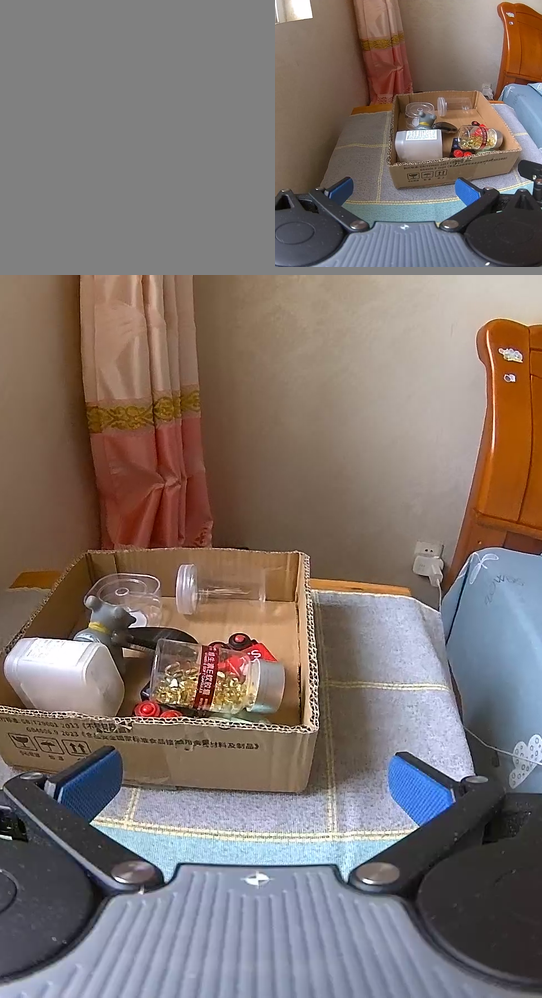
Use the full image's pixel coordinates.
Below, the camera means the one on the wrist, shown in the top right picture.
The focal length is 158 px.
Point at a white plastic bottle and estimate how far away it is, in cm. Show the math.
Location: (418, 145)
Endpoints: (395, 147), (442, 142)
Apparent span = √((442 - 395)² + (147 - 142)²) = 47 px
Actual span ≈ 8.2 cm
Depth = focal length · actual span / apparent span = 158 · 8.2 / 47 = 27.6 cm
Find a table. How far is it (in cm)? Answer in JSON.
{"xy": [364, 152], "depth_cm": 37.1}
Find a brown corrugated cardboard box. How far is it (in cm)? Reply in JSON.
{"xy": [448, 170], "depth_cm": 25.8}
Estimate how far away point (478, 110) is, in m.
0.428
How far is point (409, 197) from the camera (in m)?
0.283
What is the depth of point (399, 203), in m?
0.275
